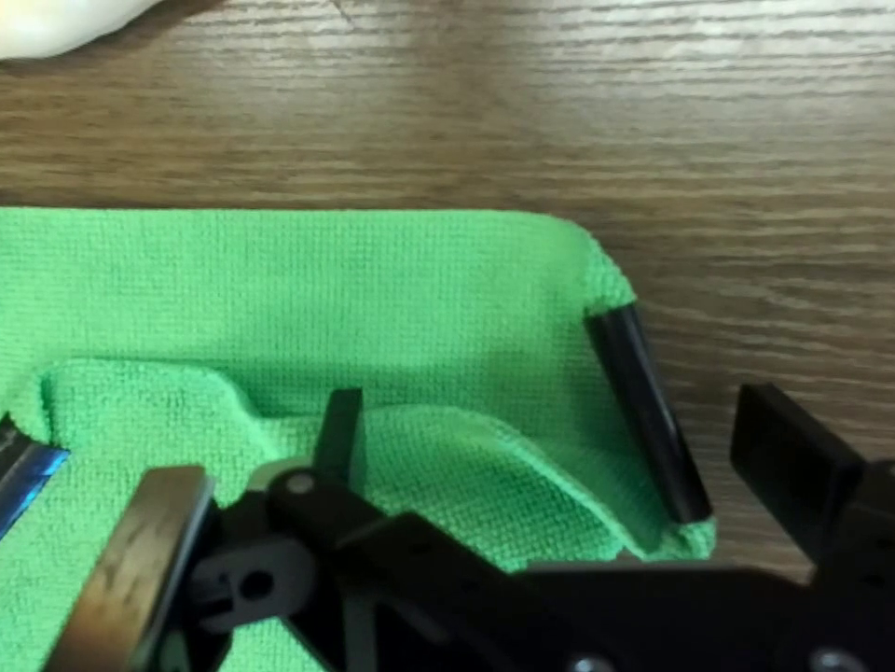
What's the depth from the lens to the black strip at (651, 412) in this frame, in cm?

16.1 cm

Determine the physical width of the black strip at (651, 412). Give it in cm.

1.1 cm

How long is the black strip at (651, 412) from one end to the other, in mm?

54 mm

